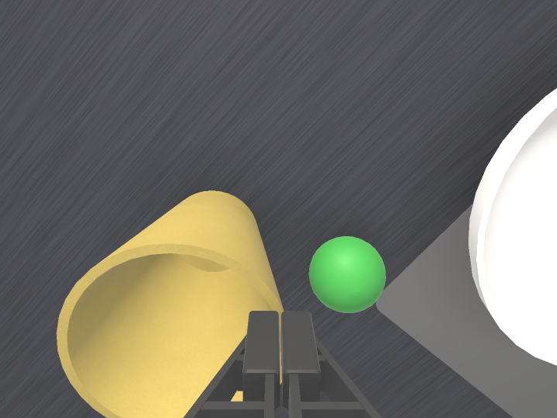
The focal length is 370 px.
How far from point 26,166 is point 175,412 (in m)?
0.145

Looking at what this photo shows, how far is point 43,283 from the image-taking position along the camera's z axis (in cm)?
21.1

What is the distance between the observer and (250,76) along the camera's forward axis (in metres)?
0.183

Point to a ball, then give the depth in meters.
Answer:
(347,274), 0.177 meters

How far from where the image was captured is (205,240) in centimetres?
11.1

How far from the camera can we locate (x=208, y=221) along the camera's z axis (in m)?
0.133

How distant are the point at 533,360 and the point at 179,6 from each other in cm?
29.7

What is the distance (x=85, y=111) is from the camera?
0.184 m

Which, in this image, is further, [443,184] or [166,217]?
[443,184]

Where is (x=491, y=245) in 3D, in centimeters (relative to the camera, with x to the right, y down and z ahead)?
(11.8, 2.0, 20.5)

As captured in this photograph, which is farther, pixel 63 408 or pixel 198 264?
pixel 63 408

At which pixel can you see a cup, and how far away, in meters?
[167, 310], 0.170 meters

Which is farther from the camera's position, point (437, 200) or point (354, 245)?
point (437, 200)

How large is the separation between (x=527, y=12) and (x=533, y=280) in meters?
0.145

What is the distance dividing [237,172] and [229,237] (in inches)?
3.09

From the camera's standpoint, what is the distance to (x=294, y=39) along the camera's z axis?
0.179 meters

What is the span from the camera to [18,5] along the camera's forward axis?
0.169m

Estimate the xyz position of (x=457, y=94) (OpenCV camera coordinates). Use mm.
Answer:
(92, -59, 190)

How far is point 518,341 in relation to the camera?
0.185 m
